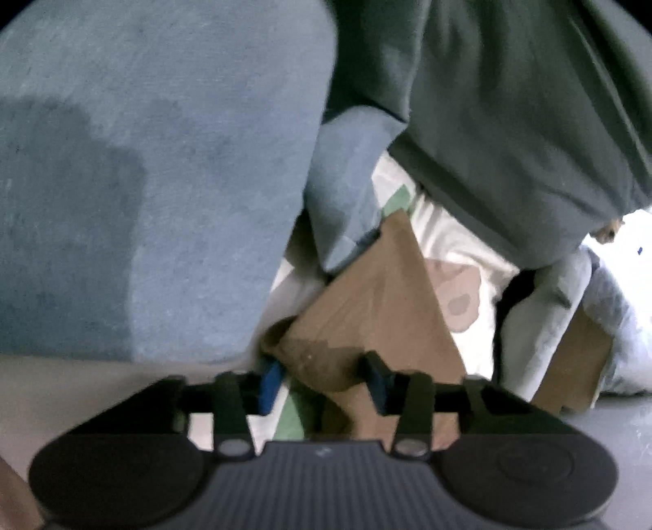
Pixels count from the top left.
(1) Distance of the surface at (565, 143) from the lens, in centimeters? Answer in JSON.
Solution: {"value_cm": 17.7}
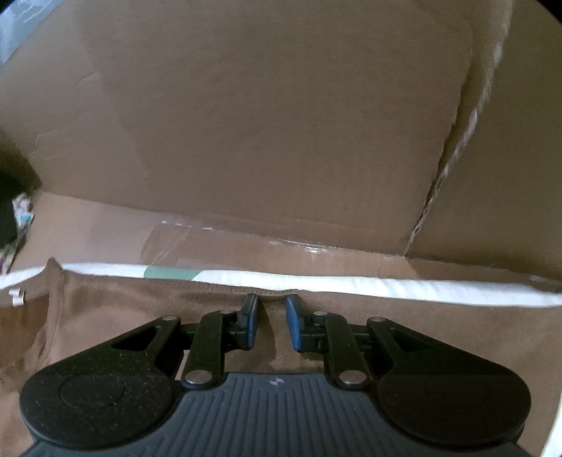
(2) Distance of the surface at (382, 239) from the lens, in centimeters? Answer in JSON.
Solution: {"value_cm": 17.7}
